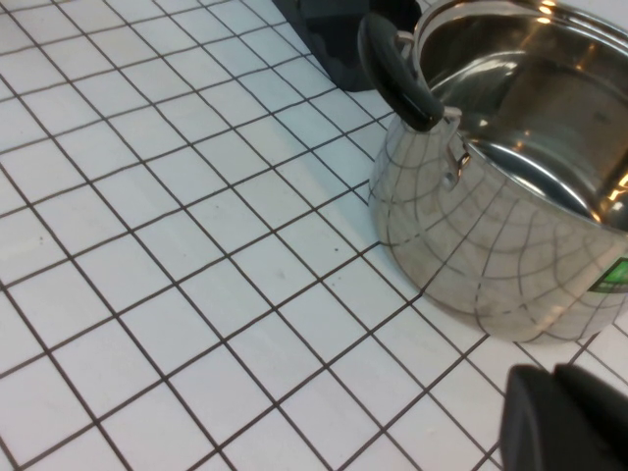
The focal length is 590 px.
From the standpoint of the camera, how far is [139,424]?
0.32 meters

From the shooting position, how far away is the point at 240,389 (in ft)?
1.13

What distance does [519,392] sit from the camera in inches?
4.23

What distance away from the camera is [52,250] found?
1.209ft

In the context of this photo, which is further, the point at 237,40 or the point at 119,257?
the point at 237,40

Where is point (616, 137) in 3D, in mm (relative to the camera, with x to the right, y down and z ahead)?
(235, -85, 462)

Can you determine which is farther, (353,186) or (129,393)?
(353,186)

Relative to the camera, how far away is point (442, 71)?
0.43 meters

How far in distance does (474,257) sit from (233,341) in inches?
6.11

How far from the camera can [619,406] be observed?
0.317 feet

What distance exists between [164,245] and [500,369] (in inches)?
9.33

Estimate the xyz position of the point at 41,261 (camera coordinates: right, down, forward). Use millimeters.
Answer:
(-163, 8, 363)

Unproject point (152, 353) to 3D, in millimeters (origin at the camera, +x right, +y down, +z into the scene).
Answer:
(-92, 61, 345)

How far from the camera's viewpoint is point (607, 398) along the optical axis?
0.326 ft

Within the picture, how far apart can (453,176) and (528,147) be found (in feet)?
0.64

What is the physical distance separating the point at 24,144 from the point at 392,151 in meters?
0.25

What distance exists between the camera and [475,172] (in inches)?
12.65

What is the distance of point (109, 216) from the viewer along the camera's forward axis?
15.50 inches

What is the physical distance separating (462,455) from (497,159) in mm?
254

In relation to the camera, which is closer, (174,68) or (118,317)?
(118,317)

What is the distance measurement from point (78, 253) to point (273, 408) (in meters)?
0.15
